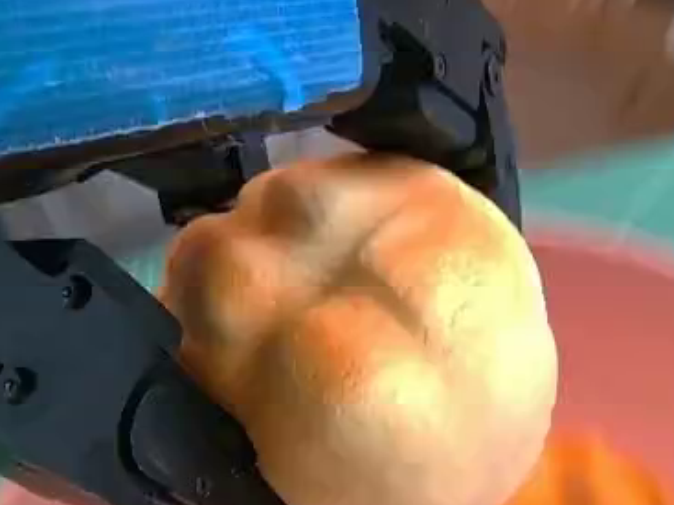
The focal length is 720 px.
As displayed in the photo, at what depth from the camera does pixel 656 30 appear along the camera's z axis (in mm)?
1914

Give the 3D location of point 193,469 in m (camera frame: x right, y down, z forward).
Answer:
(-0.018, 0.028, 0.094)

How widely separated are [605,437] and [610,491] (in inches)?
1.54

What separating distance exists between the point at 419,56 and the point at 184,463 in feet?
0.225

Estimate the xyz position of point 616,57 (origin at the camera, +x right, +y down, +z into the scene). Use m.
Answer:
(0.814, -0.569, 2.070)

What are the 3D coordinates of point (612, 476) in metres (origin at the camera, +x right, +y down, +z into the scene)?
(0.075, 0.061, 0.196)

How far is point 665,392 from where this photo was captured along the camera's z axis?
213mm

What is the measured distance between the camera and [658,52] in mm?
1919

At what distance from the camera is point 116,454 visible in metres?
0.086

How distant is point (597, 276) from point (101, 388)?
6.93 inches

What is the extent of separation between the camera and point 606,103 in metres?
2.106

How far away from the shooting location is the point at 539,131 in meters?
2.029

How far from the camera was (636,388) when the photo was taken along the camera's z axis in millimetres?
221

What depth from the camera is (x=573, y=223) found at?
394mm

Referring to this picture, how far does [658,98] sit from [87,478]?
82.12 inches

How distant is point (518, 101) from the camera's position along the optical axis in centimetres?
221.1
